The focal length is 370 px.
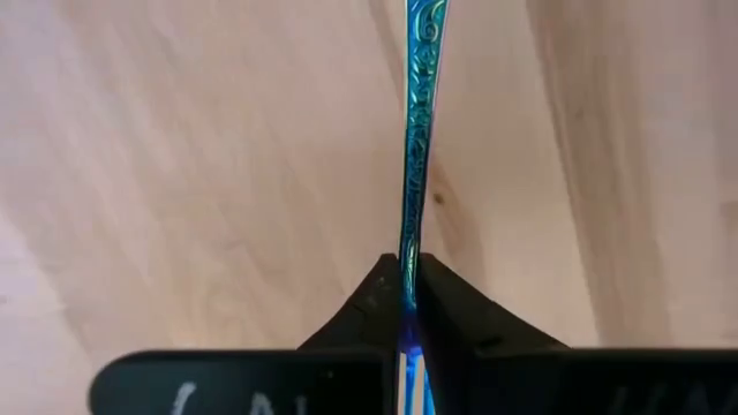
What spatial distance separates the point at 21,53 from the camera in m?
0.147

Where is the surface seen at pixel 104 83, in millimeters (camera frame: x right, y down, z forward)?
(-106, -51, 146)

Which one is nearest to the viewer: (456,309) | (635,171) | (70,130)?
(456,309)

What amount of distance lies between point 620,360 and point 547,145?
111 mm

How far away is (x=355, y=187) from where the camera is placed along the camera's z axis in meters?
0.146

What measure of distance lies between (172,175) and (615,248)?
0.581ft

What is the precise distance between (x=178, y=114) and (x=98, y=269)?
88 millimetres

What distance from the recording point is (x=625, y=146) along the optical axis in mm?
129

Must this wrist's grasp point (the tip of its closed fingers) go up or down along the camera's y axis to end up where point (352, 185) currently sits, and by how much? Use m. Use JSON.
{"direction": "up", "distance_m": 0.029}

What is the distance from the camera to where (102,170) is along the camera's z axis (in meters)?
0.157

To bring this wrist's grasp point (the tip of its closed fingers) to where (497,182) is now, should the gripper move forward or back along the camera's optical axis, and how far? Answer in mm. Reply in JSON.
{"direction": "forward", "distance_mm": 28}

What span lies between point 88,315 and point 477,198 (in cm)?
19.3

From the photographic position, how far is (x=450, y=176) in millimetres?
140

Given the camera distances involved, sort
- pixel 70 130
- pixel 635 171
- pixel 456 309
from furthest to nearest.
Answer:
pixel 70 130 > pixel 635 171 > pixel 456 309

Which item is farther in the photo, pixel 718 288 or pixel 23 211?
pixel 23 211

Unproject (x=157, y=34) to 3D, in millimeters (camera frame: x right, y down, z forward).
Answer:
(-80, -66, 138)

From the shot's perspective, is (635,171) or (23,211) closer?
(635,171)

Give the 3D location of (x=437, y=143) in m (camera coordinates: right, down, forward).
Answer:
(0.024, -0.025, 0.136)

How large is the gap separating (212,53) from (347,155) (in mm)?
62

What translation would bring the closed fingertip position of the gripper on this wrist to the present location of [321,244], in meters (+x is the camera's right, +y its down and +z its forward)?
(-0.031, -0.005, 0.045)

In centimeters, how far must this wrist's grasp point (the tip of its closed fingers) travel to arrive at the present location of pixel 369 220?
4.3

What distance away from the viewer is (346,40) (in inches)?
5.13

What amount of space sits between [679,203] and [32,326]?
0.296 meters

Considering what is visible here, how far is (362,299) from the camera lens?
77 millimetres

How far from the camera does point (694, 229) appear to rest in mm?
134

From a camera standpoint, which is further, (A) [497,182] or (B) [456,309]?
(A) [497,182]

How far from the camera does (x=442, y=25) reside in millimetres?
125
